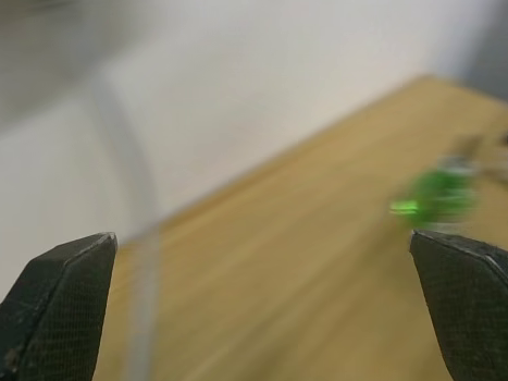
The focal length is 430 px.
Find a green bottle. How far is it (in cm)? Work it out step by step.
Location: (440, 198)
Edges: (431, 171), (469, 210)
Apparent size = sqrt((469 - 431)^2 + (210 - 171)^2) = 54 px
Real size: about 3.9 cm
Distance = focal length * real size / apparent size = 430 * 3.9 / 54 = 31.1 cm
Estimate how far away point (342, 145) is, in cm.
36.8
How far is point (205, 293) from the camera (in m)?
0.239
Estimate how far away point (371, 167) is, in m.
0.343
